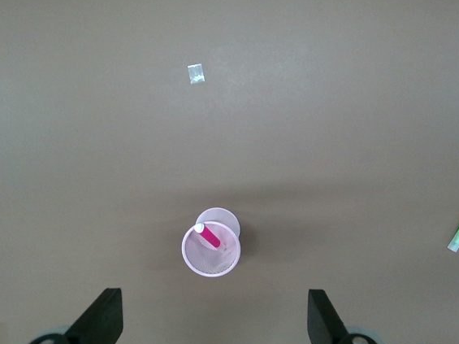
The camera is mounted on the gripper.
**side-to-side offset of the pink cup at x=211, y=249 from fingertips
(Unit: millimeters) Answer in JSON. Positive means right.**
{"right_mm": -35}

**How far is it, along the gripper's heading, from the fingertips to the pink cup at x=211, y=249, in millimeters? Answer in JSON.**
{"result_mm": 397}

